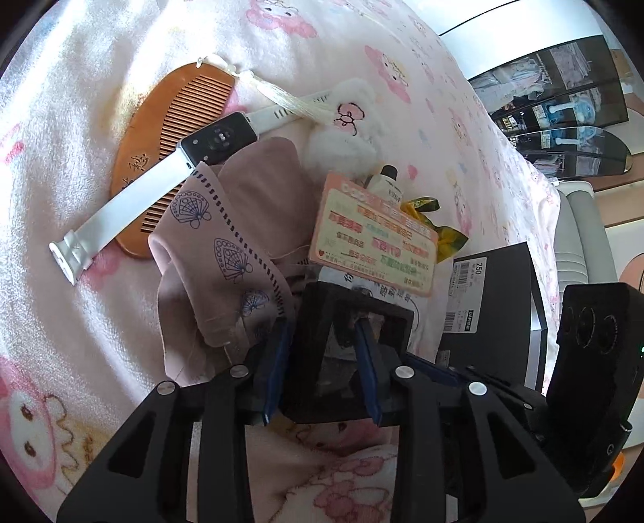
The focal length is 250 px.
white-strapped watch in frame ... Yes.
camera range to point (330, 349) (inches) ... 4.3
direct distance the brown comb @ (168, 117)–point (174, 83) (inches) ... 1.0
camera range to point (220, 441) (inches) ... 1.9
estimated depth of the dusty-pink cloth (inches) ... 3.9
